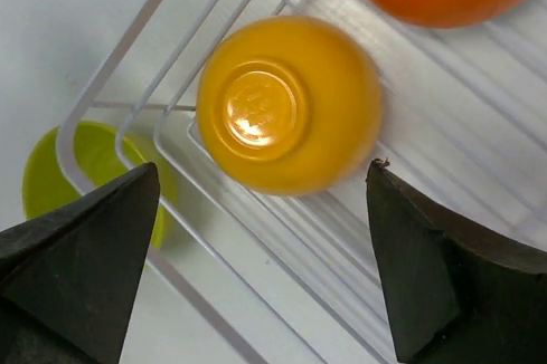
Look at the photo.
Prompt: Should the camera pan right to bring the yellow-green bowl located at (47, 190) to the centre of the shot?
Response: No

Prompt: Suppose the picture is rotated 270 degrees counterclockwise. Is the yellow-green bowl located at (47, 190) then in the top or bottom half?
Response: Top

